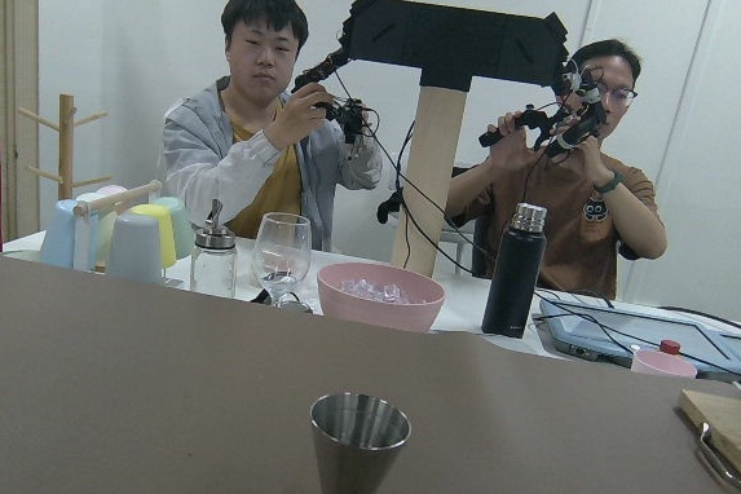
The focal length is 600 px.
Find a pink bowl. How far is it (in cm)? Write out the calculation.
Location: (414, 317)
Endpoints: (318, 283), (442, 305)
Size in the image = √((442 − 318)² + (305 − 283)²) = 126 px
Real size ≈ 17.8 cm
Distance from the camera = focal length × real size / size in the image = 600 × 17.8 / 126 = 84.8 cm
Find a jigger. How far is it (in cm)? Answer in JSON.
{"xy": [360, 432], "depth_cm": 29.8}
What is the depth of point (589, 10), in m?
2.303
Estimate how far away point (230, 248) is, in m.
0.784
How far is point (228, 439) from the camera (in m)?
0.451
